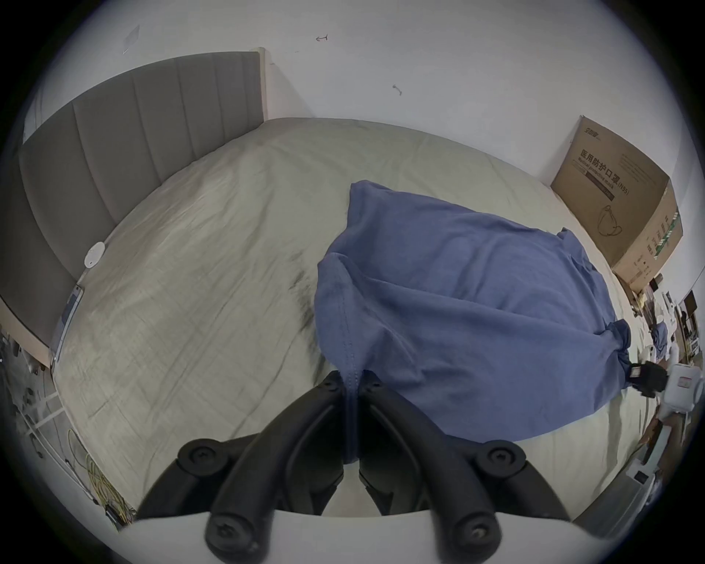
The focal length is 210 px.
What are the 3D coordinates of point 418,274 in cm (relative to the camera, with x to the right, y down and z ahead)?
(7.1, -0.9, 21.9)

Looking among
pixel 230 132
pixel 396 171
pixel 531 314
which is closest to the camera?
pixel 531 314

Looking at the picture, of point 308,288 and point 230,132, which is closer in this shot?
point 308,288

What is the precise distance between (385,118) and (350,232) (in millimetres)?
830

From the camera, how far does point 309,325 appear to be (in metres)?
0.179

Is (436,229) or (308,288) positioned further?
(436,229)

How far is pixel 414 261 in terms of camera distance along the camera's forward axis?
230 mm

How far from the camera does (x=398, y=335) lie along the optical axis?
0.173m

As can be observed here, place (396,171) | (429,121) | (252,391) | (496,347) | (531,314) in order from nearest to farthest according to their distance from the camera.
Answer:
(252,391)
(496,347)
(531,314)
(396,171)
(429,121)

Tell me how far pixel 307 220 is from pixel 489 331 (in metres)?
0.254

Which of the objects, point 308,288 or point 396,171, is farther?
point 396,171

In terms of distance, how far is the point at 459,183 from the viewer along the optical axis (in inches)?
15.50

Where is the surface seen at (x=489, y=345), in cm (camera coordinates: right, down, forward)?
(13.9, 6.3, 17.7)

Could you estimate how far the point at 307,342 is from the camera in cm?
17.0

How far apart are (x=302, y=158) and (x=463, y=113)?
778 millimetres

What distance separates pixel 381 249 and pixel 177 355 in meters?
0.245

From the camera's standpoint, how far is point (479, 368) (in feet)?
0.536

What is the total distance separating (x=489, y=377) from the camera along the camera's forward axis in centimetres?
15.7

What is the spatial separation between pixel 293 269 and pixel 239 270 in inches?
2.44

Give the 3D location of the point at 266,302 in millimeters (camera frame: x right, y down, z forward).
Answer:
(-82, 19, 188)

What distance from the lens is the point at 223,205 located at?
0.913 ft

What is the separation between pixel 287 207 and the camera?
0.278 m

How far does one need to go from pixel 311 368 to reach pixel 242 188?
1.055ft
